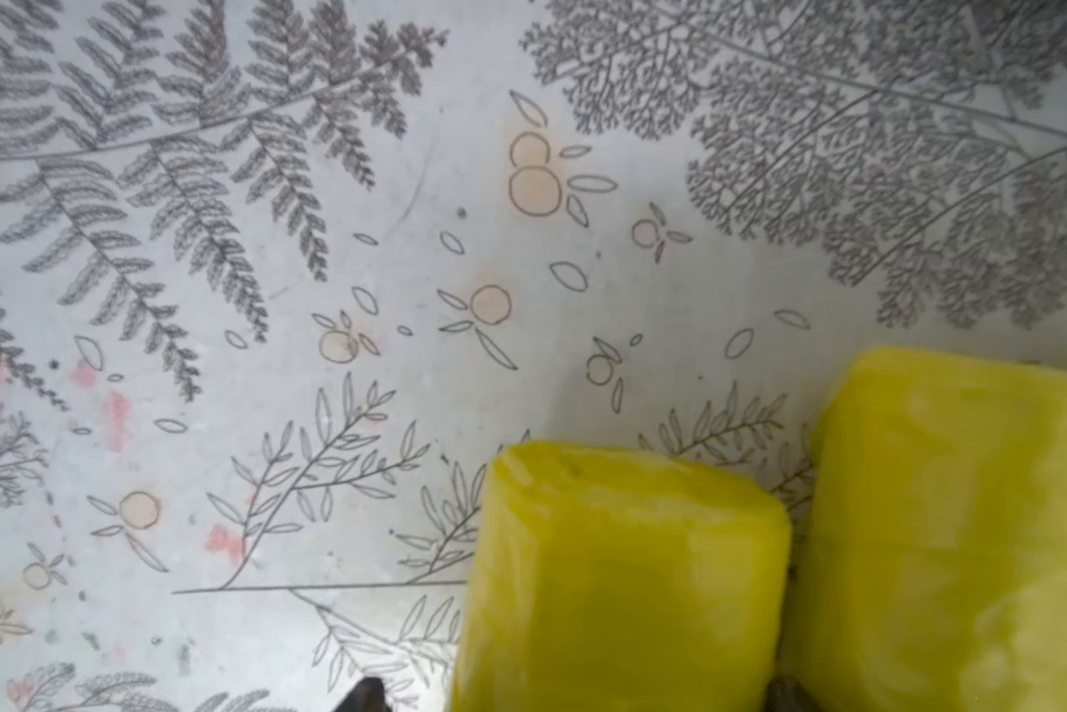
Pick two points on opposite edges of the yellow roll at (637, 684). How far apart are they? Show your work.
Actual size ≈ 4.6 cm
Endpoints: (457, 661), (762, 701)
Size in the image = √((762 - 457)² + (701 - 661)²) = 308 px
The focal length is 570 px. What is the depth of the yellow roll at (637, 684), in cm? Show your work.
Distance = focal length × actual size / size in the image = 570 × 4.6 / 308 = 8.5 cm
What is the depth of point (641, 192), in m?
0.118
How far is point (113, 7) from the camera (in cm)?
11.6
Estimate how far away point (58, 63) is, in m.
0.117
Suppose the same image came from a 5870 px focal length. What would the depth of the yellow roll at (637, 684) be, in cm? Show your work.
Distance = focal length × actual size / size in the image = 5870 × 4.6 / 308 = 87.7 cm
